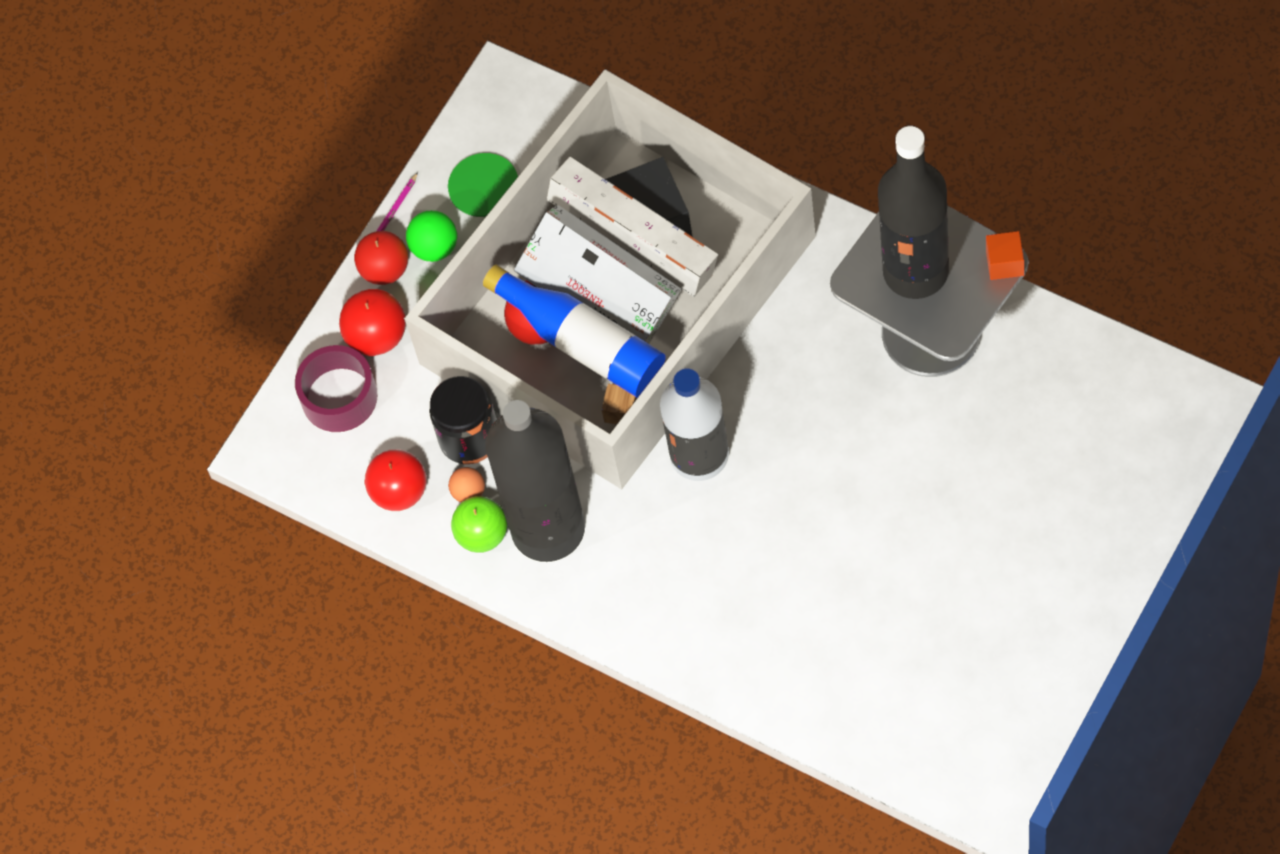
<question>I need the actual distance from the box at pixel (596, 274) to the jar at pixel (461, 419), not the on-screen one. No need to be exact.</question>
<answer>0.2 meters</answer>
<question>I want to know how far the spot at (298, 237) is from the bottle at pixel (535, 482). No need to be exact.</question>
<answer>1.5 meters</answer>
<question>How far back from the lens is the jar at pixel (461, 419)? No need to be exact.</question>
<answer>4.3 meters</answer>
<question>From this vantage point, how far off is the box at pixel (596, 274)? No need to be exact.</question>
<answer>4.3 meters</answer>
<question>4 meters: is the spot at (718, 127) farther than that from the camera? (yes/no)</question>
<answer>Yes</answer>
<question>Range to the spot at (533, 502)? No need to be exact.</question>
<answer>4.1 meters</answer>
